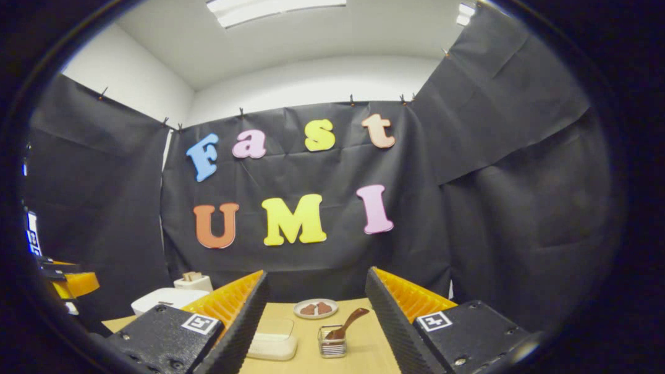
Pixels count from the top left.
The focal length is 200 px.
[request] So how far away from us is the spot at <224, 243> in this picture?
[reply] 103.3 centimetres
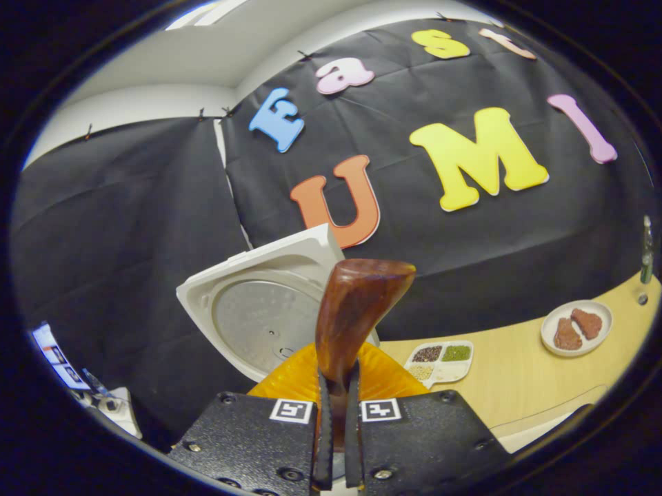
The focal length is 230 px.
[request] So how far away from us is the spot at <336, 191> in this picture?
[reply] 75.6 centimetres
